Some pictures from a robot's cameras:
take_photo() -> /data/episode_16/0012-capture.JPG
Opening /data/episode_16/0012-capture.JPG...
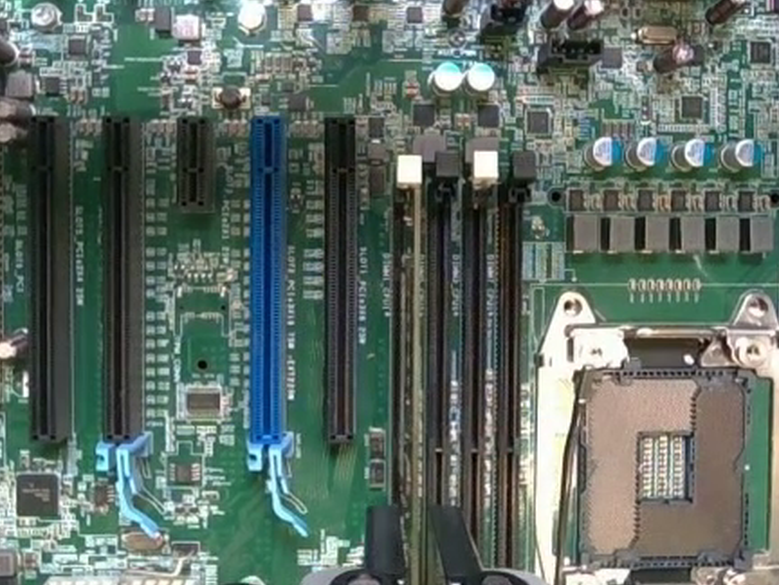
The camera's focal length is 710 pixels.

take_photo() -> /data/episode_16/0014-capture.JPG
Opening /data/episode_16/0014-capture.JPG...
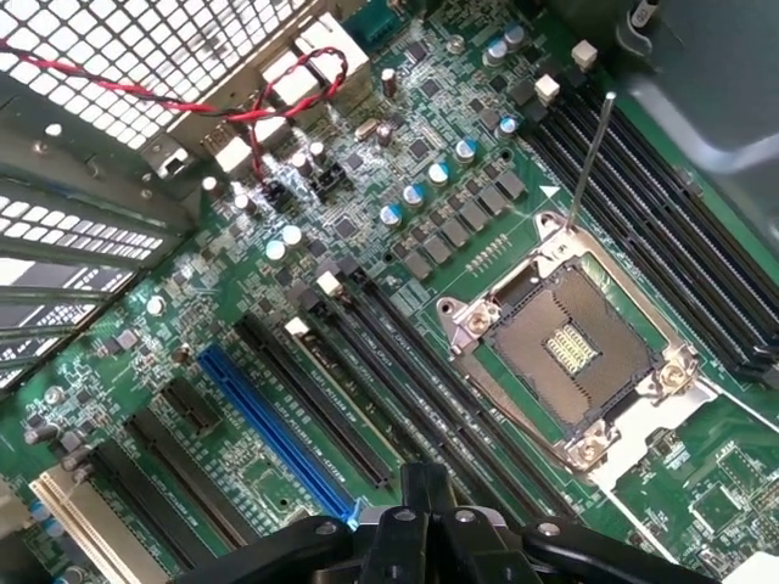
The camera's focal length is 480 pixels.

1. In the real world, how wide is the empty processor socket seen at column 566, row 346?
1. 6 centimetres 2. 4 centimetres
1
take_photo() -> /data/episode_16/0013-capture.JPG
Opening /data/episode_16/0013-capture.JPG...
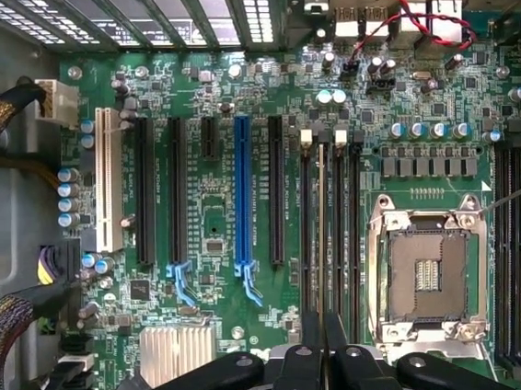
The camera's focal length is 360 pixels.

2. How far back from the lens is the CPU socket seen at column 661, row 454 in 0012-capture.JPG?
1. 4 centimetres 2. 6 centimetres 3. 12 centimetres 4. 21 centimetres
4
